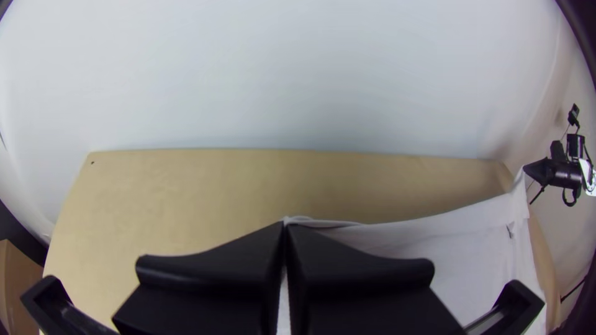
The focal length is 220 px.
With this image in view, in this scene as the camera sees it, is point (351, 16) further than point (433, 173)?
No

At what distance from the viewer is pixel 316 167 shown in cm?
30.2

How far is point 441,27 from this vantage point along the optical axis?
8.30 inches

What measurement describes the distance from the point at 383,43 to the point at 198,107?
26.9 centimetres

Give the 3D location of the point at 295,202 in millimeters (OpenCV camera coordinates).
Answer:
(13, 39, 256)

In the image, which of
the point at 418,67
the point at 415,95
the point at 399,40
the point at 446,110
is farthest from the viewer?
the point at 446,110

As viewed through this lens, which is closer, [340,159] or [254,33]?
[254,33]

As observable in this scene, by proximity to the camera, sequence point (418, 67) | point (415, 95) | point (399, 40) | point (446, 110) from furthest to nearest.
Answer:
point (446, 110)
point (415, 95)
point (418, 67)
point (399, 40)

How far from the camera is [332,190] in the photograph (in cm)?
27.7

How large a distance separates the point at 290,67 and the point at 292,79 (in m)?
0.016

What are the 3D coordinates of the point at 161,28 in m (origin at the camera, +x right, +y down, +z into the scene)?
(-0.140, -0.161, 0.174)

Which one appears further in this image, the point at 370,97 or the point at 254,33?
the point at 370,97

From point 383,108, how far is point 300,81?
156mm

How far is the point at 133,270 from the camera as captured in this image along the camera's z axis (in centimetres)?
16.1

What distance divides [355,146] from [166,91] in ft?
1.057

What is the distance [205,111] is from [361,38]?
0.762ft

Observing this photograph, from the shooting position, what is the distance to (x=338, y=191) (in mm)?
277

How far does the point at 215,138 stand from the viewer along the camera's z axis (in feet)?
1.005

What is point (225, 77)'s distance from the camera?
9.55 inches

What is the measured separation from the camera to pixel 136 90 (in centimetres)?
22.0

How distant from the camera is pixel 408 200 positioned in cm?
28.6

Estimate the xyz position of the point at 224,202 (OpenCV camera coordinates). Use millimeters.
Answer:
(-69, 38, 239)

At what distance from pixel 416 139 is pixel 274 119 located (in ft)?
1.017
